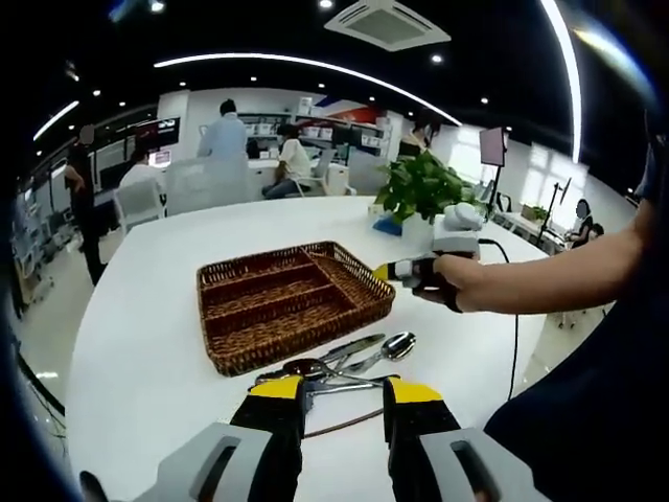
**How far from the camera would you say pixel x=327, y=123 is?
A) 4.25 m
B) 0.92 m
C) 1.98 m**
A

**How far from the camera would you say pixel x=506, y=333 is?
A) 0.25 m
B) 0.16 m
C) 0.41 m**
C

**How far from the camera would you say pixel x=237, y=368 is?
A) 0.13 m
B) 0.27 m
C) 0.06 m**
B

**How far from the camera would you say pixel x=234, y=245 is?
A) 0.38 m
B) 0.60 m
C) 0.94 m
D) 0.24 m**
B

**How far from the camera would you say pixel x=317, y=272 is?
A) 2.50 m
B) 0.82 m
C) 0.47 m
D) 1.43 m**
C

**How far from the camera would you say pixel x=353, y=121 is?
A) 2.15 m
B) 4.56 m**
B

